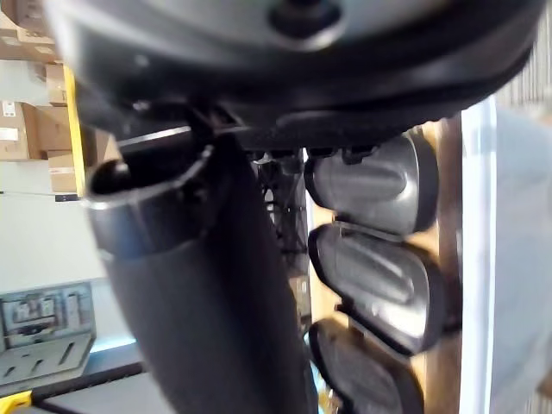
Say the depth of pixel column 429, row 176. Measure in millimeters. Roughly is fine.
282 mm
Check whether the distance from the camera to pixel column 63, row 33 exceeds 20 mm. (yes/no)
yes
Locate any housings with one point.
column 371, row 276
